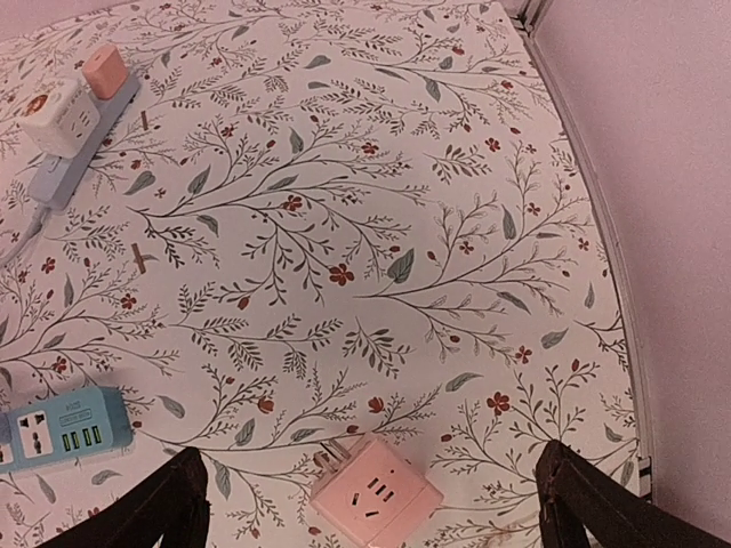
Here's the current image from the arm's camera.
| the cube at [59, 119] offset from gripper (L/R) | left by 26.6 cm |
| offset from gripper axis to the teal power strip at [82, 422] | left by 20.8 cm and down by 10.4 cm |
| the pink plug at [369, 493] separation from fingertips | 13.2 cm |
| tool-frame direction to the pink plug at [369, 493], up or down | down |
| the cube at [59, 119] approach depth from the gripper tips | 21.8 cm |
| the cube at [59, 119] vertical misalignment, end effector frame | up by 10.4 cm |
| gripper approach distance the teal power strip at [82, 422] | 8.9 cm |
